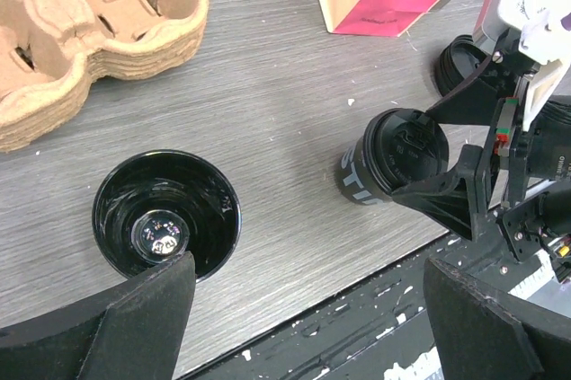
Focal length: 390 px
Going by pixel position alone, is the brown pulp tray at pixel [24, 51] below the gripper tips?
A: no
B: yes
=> A: no
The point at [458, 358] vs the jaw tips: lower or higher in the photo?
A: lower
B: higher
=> A: lower
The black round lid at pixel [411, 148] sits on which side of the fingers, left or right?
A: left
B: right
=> B: right
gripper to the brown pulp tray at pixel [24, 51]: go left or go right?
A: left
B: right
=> A: left
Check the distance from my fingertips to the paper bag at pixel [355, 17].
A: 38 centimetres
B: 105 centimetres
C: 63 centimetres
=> A: 38 centimetres
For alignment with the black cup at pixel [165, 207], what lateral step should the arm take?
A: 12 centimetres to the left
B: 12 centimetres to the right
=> A: 12 centimetres to the left
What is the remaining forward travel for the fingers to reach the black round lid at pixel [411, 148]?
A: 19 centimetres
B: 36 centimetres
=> A: 19 centimetres
